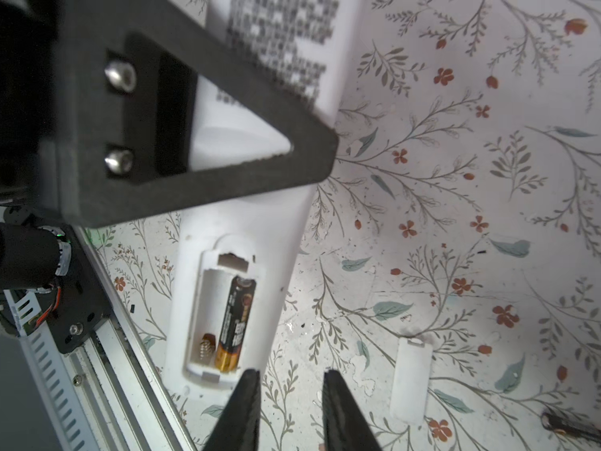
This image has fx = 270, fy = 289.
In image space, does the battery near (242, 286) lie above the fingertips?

Yes.

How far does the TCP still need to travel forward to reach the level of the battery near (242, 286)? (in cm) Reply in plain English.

The forward distance from the fingertips along the gripper's axis to the battery near (242, 286) is 2.8cm.

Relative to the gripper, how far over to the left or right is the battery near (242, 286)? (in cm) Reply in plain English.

To line the gripper up with the battery near (242, 286), it needs to move 1.9cm left.

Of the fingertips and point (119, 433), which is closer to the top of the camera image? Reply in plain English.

The fingertips are nearer the top of the camera image than point (119, 433).

